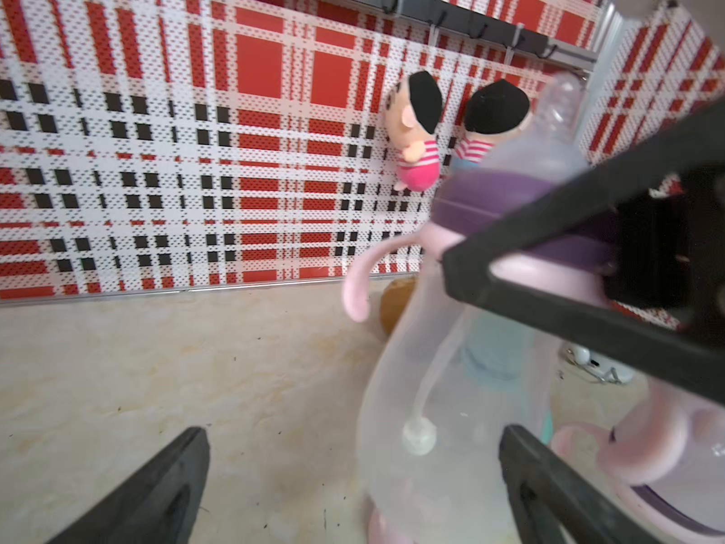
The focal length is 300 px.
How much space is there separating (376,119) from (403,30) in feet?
0.436

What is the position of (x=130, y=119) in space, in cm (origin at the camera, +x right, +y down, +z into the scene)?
(-33.7, -20.7, 42.7)

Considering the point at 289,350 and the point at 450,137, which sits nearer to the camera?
the point at 289,350

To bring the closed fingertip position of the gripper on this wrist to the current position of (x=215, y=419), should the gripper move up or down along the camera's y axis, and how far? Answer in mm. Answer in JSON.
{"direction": "down", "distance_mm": 102}

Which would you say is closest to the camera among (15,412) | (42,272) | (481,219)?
(481,219)

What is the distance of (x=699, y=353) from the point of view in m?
0.069

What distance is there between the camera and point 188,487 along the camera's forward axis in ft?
0.278

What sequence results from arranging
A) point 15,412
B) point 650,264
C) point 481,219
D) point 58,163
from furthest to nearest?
1. point 58,163
2. point 15,412
3. point 650,264
4. point 481,219

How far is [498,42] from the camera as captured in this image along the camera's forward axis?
0.541m

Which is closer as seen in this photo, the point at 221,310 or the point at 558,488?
the point at 558,488

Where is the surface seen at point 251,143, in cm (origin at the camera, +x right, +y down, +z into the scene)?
(-18.8, -20.4, 50.7)

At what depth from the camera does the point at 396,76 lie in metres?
0.545

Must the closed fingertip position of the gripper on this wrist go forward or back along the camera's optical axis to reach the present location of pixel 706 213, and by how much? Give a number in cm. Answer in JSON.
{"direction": "back", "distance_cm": 2.2}

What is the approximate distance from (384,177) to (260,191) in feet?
0.823

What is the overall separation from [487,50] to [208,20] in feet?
1.589

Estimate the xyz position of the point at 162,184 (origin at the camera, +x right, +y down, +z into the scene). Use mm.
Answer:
(-326, -133, 484)

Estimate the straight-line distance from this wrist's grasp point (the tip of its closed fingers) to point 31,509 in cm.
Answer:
32.8

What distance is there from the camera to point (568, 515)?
0.067 m

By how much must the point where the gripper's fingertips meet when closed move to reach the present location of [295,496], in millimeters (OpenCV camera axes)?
(-59, 143, 184)

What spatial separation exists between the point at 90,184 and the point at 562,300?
602 mm

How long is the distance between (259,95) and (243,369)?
15.38 inches

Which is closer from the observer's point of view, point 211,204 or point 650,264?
point 650,264

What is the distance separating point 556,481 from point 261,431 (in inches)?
12.62

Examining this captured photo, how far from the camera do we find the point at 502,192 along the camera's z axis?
0.312ft

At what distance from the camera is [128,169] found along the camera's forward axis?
1.494 feet

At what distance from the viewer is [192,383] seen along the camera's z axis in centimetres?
36.5

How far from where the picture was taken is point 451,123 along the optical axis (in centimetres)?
63.1
